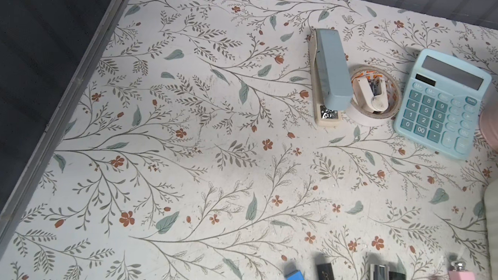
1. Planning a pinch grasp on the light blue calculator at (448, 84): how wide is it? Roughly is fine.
Somewhere near 12 cm.
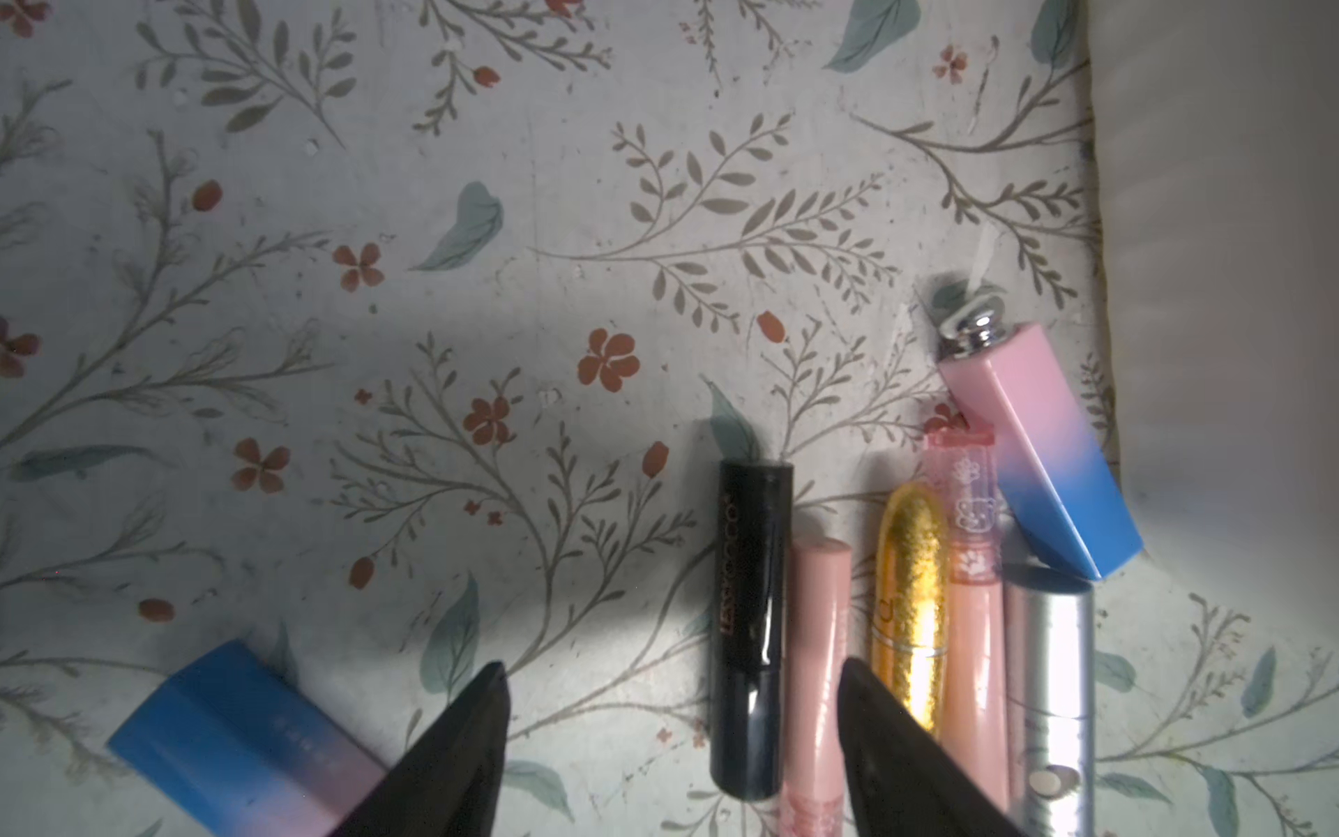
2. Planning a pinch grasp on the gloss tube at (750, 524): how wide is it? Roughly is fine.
Somewhere near 2 cm.
